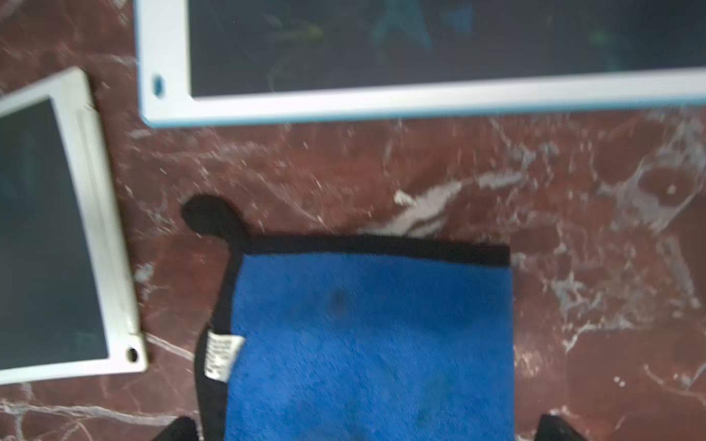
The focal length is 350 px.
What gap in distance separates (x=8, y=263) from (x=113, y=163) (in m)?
0.091

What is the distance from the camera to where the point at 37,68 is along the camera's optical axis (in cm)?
20.8

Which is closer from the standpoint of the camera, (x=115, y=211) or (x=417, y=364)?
(x=417, y=364)

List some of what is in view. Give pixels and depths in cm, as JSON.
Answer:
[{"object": "cloth", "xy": [371, 360], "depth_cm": 15.7}]

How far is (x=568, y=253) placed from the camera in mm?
153

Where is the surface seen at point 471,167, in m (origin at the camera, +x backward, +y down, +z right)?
(-0.160, -0.023, 0.055)

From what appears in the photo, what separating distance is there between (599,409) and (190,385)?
0.693 feet

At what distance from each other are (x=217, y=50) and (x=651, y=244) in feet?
0.720

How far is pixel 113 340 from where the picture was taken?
0.199m

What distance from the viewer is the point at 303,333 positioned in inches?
6.50

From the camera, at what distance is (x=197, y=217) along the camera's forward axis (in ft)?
0.624

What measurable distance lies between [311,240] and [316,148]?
0.141 feet

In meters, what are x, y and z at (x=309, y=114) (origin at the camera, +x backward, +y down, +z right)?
(-0.172, -0.048, -0.021)

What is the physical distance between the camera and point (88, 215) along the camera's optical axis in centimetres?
19.9

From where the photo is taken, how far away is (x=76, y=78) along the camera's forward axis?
196 mm

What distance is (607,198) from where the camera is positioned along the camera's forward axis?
14.9 centimetres

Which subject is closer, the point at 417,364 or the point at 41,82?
the point at 417,364

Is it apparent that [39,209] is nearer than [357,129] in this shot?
No
